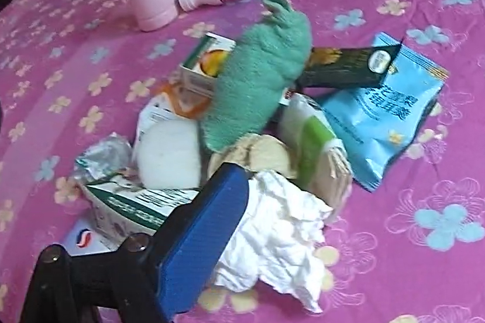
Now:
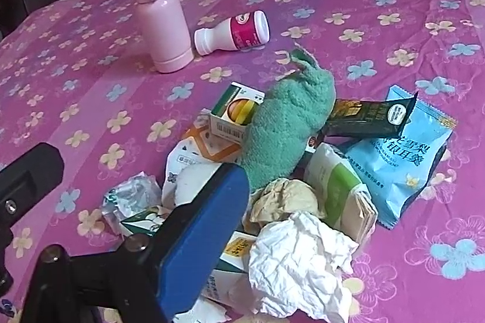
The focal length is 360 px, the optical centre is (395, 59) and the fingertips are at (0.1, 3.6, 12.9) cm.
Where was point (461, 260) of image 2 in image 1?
[450, 229]
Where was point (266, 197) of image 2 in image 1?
[233, 154]
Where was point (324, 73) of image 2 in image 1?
[297, 16]
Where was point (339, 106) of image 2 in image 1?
[318, 54]
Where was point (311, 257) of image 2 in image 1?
[274, 222]
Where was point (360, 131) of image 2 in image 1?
[340, 80]
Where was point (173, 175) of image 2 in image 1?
[142, 133]
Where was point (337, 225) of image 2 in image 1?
[309, 186]
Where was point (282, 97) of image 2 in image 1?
[250, 43]
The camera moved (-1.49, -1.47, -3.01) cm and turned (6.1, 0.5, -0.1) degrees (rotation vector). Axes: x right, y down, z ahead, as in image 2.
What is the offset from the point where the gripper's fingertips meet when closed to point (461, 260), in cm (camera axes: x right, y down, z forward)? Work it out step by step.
In image 1: (450, 229)
Lens distortion: too large to triangulate
Depth by eye ≈ 23.0 cm
Right of the camera ≈ 4.9 cm
Down from the camera ≈ 14.7 cm
Offset = (right, down, depth) - fingertips = (4.9, 14.7, 23.0) - (0.1, 3.6, 12.9) = (4.8, 11.1, 10.1) cm
Between the fingers? no
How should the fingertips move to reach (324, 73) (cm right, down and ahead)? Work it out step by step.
In image 1: (297, 16)
Lens distortion: small
Without the rotation = (297, 16) rotated by (-6.1, -0.5, 0.1) degrees = (294, 54)
Shift in x = 294 - 324 = -30 px
Pixels from centre = 294 - 395 = -101 px
Depth = (focal length · move right - pixels from centre · move ahead) / shift = (360 · (-1.49) - (-101) · (-3.01)) / (-30) = (-536.4 - 304.01) / (-30) = -840.41 / (-30) = 28.0 cm
Right of the camera = (x - centre x) · depth / focal length = (324 - 395) · 28.0 / 360 = -5.5 cm
Down from the camera = (y - centre y) · depth / focal length = (73 - 59) · 28.0 / 360 = 1.1 cm
Offset = (right, down, depth) - fingertips = (-5.5, 1.1, 28.0) - (0.1, 3.6, 12.9) = (-5.6, -2.5, 15.1) cm
Between the fingers? no
